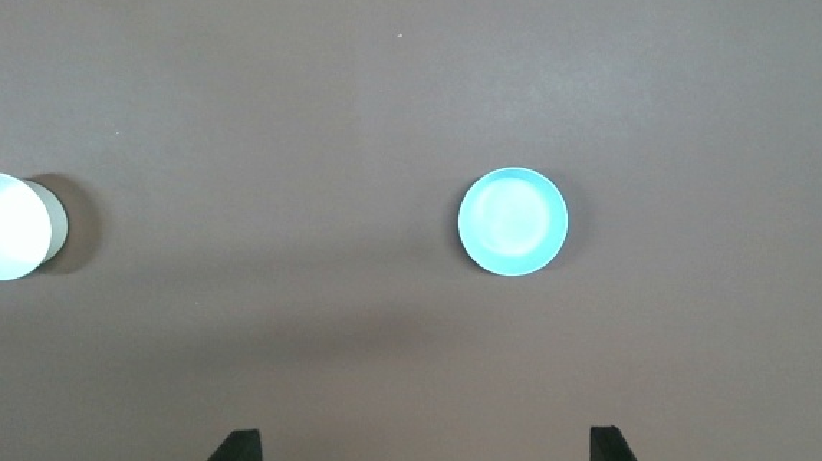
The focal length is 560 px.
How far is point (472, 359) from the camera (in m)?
0.68
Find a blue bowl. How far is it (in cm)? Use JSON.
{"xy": [512, 210], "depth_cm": 64.0}
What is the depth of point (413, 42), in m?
0.62
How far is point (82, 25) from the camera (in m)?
0.62
